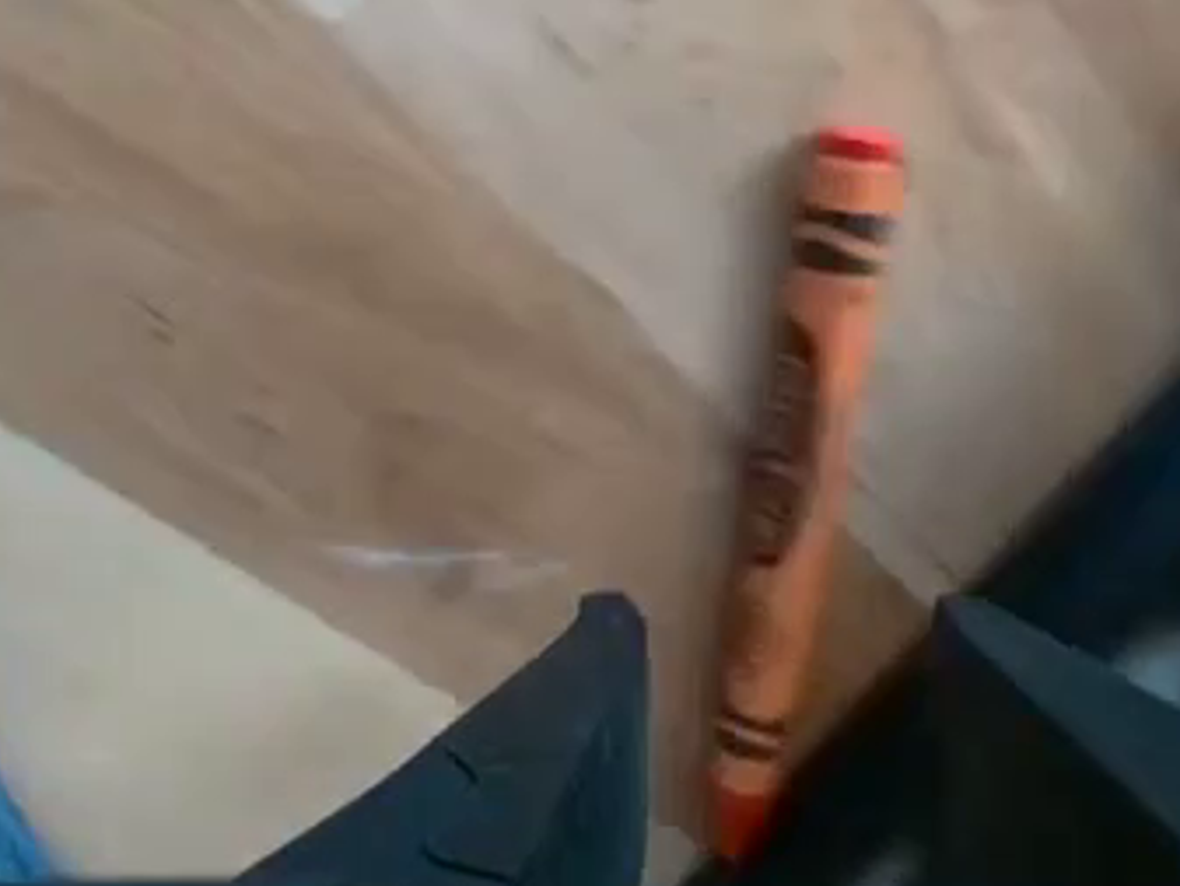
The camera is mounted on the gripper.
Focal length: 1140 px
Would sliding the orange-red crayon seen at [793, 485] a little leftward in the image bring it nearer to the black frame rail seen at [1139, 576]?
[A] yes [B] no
[B]
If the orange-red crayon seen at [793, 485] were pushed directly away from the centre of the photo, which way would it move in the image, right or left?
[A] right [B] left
[A]
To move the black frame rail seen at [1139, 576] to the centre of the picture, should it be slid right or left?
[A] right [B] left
[B]
